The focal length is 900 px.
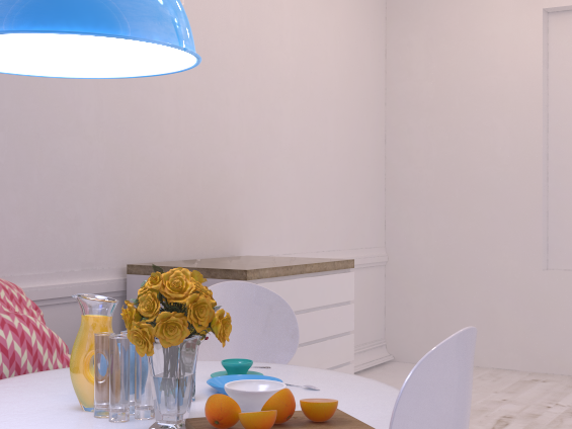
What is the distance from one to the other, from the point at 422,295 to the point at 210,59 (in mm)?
2706

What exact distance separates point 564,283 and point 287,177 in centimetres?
207

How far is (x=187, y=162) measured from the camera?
15.0 feet

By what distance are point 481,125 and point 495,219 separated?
0.66 m

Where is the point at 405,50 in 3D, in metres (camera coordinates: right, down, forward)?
(0.88, -1.22, 6.64)

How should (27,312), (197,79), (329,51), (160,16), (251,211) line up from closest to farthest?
(160,16), (27,312), (197,79), (251,211), (329,51)

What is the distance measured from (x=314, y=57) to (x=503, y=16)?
1480mm

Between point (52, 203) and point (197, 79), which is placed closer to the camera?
point (52, 203)

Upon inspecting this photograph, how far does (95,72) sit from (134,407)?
80cm

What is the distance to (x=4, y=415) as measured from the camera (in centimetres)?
201

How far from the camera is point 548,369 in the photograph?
20.1 feet

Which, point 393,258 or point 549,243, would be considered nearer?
point 549,243

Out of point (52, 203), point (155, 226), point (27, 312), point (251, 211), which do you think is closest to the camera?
point (27, 312)

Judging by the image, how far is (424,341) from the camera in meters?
6.57

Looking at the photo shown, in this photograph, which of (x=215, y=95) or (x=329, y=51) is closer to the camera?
(x=215, y=95)

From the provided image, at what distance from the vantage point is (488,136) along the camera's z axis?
633 centimetres

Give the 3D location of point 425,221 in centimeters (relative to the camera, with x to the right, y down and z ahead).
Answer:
(101, 5, 656)

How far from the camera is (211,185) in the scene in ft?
15.6

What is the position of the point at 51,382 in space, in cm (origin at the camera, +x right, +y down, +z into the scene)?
(-63, 45, 238)

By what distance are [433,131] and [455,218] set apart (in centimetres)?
65

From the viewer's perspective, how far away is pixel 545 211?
621cm

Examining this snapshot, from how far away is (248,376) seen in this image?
240 cm

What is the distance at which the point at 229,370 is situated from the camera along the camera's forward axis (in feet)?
8.03
